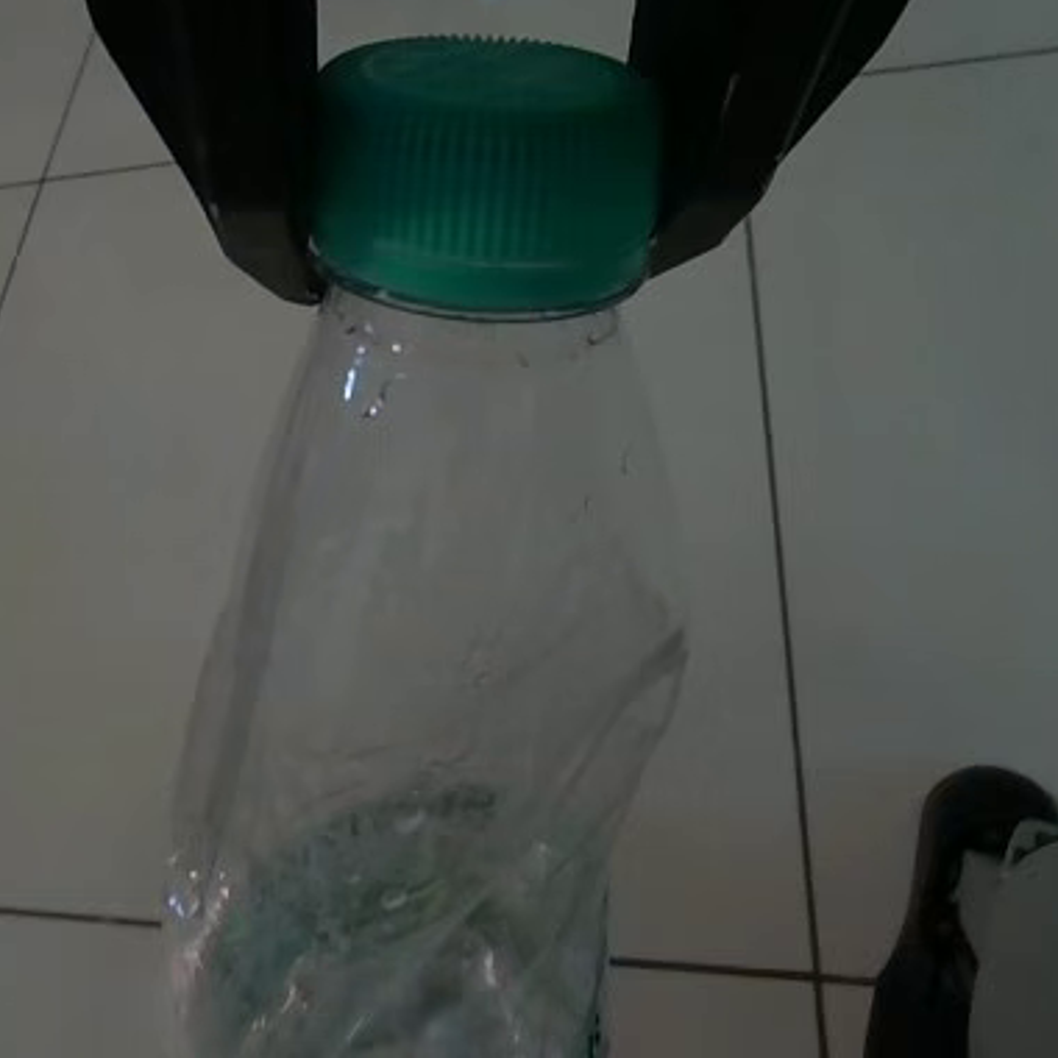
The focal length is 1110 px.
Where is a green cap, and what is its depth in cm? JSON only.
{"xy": [488, 168], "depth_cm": 8.1}
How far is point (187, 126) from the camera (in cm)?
7.6
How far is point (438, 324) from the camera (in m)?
0.09
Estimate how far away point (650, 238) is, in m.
0.09
